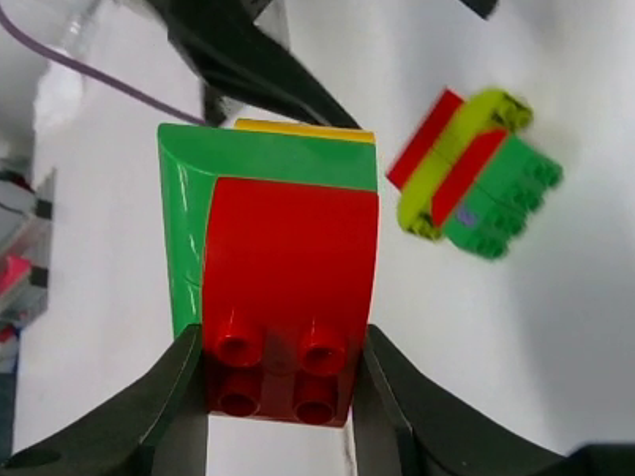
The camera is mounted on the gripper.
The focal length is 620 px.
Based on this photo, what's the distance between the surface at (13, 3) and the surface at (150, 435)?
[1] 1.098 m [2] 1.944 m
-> 1
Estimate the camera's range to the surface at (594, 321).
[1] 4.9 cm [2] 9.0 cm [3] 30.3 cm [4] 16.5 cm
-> 3
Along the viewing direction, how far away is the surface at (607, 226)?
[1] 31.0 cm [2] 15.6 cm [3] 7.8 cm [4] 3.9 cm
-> 1
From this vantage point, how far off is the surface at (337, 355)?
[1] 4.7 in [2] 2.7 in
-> 1
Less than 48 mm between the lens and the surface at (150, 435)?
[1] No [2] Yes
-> 1
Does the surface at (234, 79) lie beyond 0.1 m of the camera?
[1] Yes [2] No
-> 1
